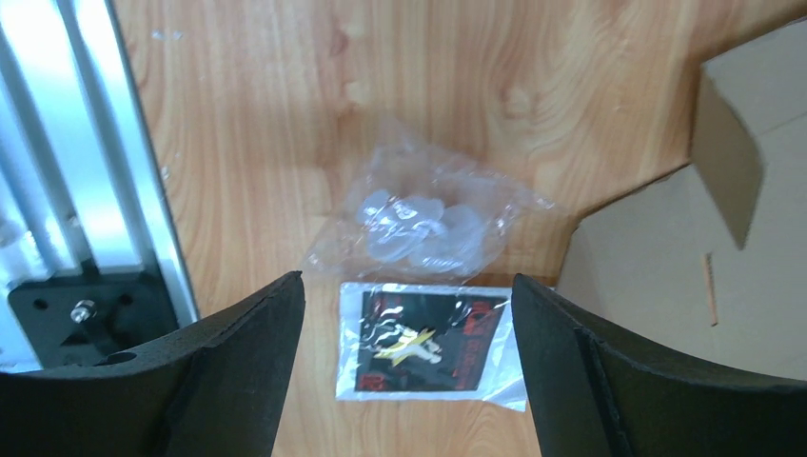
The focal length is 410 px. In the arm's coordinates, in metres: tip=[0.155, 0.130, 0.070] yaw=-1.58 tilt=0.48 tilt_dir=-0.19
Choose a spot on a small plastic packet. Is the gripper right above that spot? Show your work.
Small plastic packet: pixel (427, 337)
Where the gripper would land: (397, 226)
Gap right in the image ≈ 0.019 m
Gap up in the image ≈ -0.077 m
Image right, in the arm's axes = (cos(yaw), sin(yaw)) = (cos(-1.58), sin(-1.58)) = (-0.009, -1.000)
Image up, in the arm's axes = (-sin(yaw), cos(yaw)) = (1.000, -0.009)
Move = gap right × image right + gap up × image up = 0.019 × (-0.009, -1.000) + (-0.077) × (1.000, -0.009) = (-0.077, -0.018) m
Goal = tip + move = (0.155, 0.130) + (-0.077, -0.018) = (0.078, 0.112) m
Distance to move = √((-0.077)² + (-0.018)²) = 0.079 m
Lined up (within 0.02 m)? 0.079 ≥ 0.02, so no
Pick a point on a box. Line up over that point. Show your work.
Box: pixel (687, 254)
Where the gripper would land: (397, 226)
Gap right in the image ≈ 0.168 m
Gap up in the image ≈ -0.027 m
Image right, in the arm's axes = (cos(yaw), sin(yaw)) = (cos(-1.58), sin(-1.58)) = (-0.009, -1.000)
Image up, in the arm's axes = (-sin(yaw), cos(yaw)) = (1.000, -0.009)
Move = gap right × image right + gap up × image up = 0.168 × (-0.009, -1.000) + (-0.027) × (1.000, -0.009) = (-0.029, -0.168) m
Goal = tip + move = (0.155, 0.130) + (-0.029, -0.168) = (0.126, -0.038) m
Distance to move = √((-0.029)² + (-0.168)²) = 0.170 m
Lined up before the move (within 0.02 m)? 0.170 ≥ 0.02, so no
